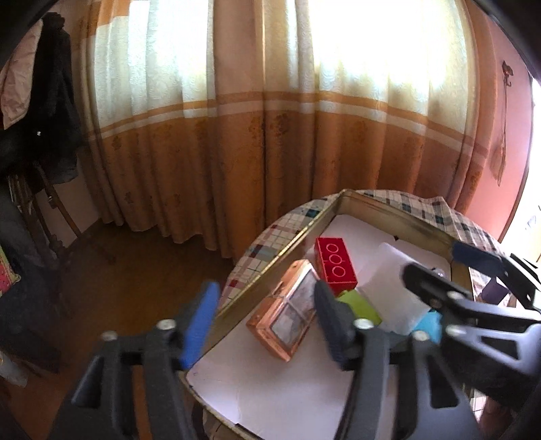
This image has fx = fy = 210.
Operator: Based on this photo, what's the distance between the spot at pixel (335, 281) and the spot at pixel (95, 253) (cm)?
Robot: 153.7 centimeters
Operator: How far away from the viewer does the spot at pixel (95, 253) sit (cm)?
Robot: 107.8 centimeters
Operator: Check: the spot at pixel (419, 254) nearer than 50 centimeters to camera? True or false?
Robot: true
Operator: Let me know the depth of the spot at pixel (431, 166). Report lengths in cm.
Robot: 50.2 centimeters
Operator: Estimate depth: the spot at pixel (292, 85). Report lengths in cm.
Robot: 52.2 centimeters
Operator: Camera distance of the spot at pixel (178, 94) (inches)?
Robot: 25.2 inches
